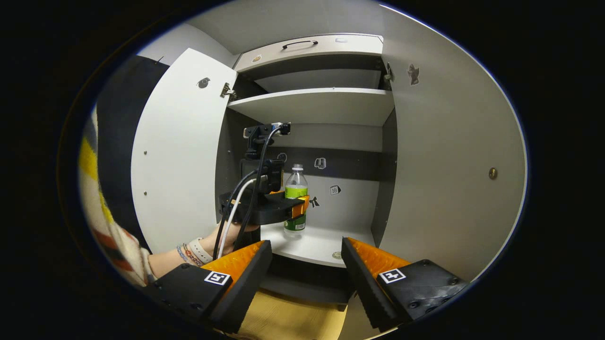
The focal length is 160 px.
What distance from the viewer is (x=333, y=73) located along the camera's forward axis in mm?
404

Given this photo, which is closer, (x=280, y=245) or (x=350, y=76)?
(x=280, y=245)

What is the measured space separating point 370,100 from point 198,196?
537 millimetres

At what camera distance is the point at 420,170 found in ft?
0.495

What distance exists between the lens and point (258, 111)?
18.21 inches

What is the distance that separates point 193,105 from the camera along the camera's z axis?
0.274m

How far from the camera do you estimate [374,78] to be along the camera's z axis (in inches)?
15.08

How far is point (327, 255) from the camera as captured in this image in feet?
1.055

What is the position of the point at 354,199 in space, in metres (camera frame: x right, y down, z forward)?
(0.182, 0.105, 0.506)

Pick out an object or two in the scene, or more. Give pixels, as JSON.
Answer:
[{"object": "bottle", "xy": [296, 182]}, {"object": "handle", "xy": [302, 45]}]

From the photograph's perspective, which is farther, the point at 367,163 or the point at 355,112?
the point at 367,163

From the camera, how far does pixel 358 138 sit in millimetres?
506

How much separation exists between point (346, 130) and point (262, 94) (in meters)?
0.397

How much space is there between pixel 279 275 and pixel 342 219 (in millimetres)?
340

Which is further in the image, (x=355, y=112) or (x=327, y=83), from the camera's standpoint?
(x=327, y=83)

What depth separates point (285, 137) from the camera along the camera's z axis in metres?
0.600

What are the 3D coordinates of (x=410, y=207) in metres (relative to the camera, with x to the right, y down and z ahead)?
(0.148, 0.053, 0.167)

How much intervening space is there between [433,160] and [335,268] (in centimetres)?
57.8
